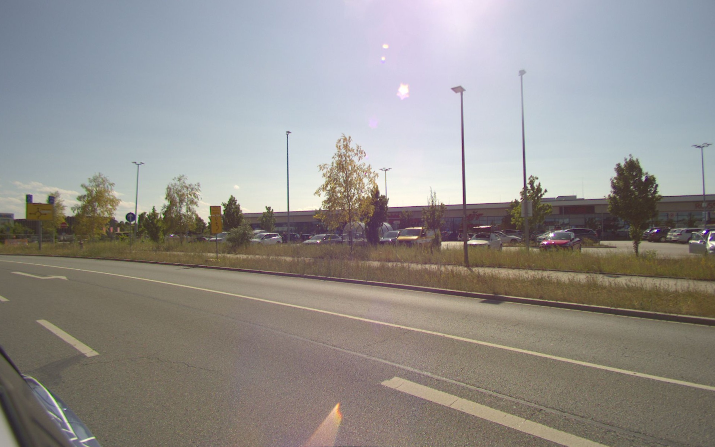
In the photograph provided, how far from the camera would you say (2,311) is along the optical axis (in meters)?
7.16

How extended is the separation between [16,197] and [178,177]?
39.8 feet

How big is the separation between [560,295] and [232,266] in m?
12.8

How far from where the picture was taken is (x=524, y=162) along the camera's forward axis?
70.0ft

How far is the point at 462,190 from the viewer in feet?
49.8

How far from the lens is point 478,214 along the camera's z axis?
2718 inches

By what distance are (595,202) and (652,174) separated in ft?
158

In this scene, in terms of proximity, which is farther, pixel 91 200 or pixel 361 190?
pixel 91 200

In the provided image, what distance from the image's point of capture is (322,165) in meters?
21.5

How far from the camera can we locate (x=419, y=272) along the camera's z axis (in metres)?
12.5

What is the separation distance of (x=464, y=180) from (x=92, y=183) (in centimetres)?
4157

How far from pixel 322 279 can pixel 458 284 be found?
427 cm

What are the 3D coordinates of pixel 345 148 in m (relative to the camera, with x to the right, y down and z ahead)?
(-0.39, -4.26, 22.06)

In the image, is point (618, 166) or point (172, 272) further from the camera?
point (618, 166)

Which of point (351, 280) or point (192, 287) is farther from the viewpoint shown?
point (351, 280)

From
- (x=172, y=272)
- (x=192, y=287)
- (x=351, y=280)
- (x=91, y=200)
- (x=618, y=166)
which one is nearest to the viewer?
(x=192, y=287)

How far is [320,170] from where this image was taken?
21601 mm

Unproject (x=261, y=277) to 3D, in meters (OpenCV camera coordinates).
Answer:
(-3.19, 1.88, 13.11)

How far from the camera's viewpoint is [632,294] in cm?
824

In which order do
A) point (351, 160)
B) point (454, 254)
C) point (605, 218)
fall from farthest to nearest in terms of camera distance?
point (605, 218)
point (351, 160)
point (454, 254)

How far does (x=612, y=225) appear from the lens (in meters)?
61.4

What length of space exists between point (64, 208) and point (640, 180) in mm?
55344

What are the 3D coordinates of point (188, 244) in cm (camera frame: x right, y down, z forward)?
(-1341, 180, 3059)
